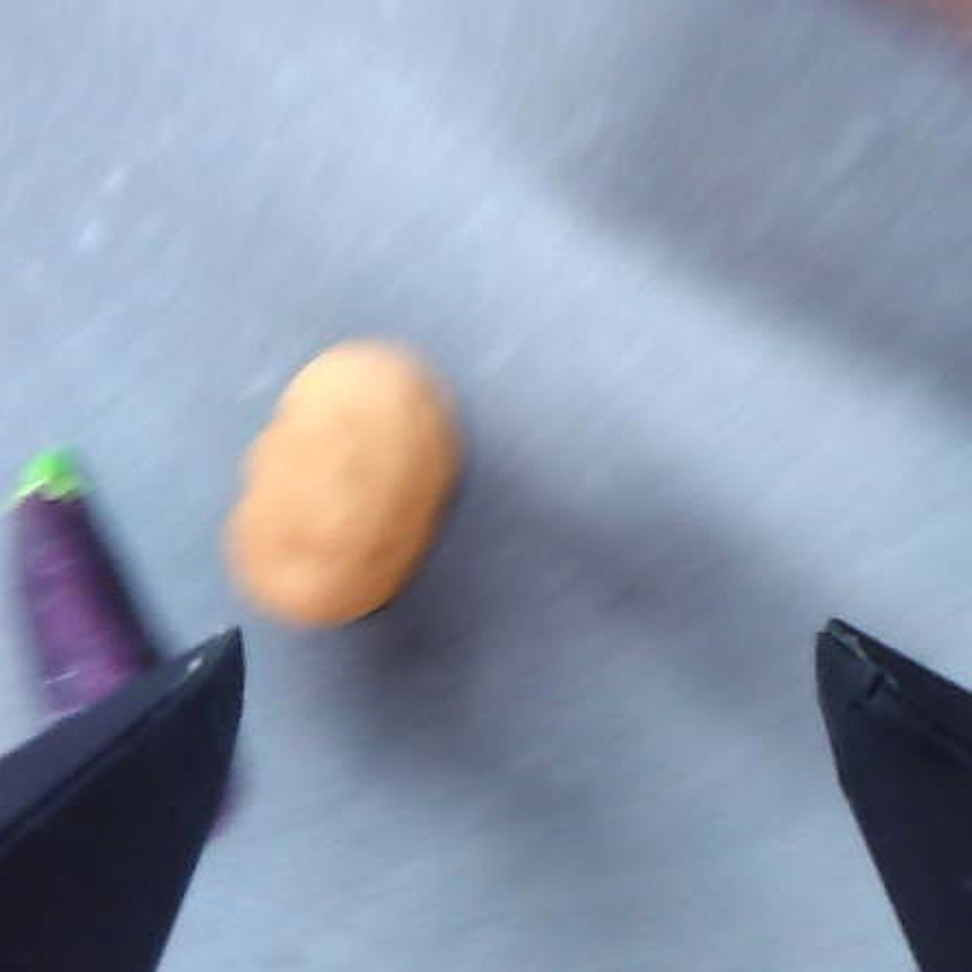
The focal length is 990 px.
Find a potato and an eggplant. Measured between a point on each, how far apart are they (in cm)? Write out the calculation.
Potato: pixel (353, 465), depth ≈ 30.4 cm
Eggplant: pixel (90, 640), depth ≈ 32.3 cm
Gap in the image plane ≈ 10.5 cm
Depth gap = 32.3 − 30.4 = 1.9 cm
Distance = √(gap in the image plane² + depth gap²) = √(10.5² + 1.9²) = 10.7 cm
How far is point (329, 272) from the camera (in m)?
0.418
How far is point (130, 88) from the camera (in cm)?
51.1
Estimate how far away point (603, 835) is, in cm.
8.1
